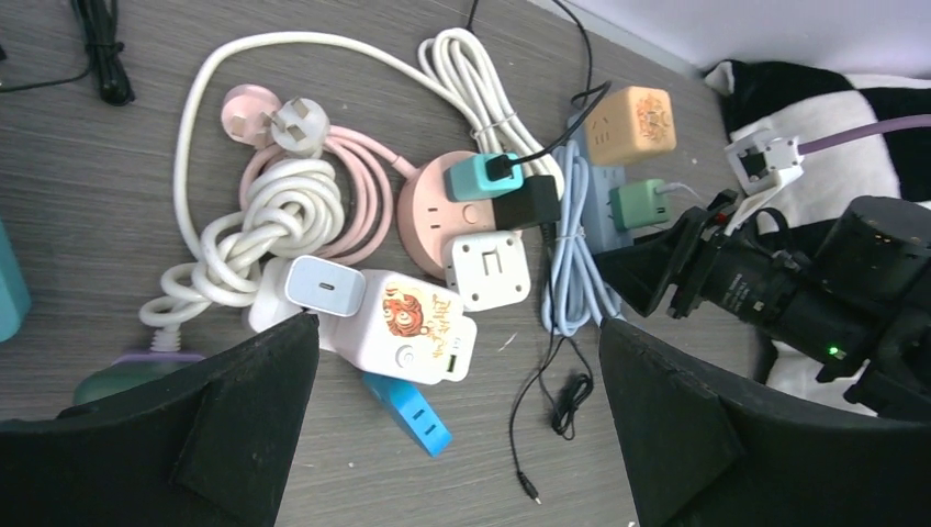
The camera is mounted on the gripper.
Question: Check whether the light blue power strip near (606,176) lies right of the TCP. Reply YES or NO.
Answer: YES

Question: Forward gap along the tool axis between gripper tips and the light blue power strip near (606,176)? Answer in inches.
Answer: 10.9 in

